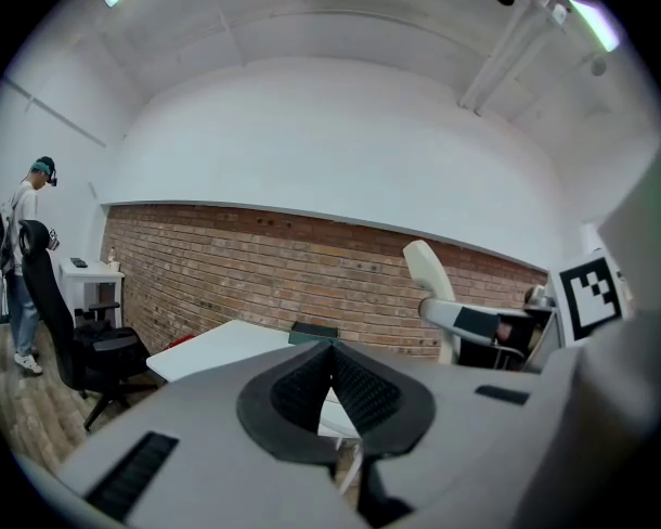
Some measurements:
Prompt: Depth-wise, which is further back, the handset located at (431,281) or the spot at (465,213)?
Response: The spot at (465,213).

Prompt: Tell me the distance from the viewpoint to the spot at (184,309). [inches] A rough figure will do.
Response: 36 in.

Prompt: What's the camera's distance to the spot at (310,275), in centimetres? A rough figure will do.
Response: 94 cm.

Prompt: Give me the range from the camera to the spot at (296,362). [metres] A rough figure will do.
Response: 0.08 m.

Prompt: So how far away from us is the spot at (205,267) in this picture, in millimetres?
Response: 942 mm.

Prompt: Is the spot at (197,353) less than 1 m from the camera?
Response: Yes.

